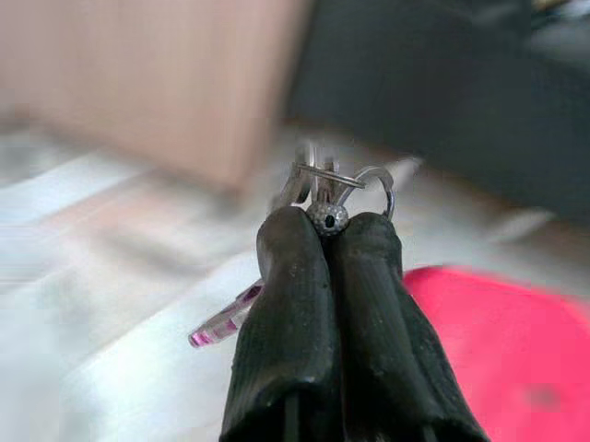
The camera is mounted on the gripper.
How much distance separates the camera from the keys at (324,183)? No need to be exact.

The camera is 10 centimeters from the keys at (324,183).

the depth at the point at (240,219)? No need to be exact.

The point at (240,219) sits about 93 centimeters away.

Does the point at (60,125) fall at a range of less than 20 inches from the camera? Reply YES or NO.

NO.

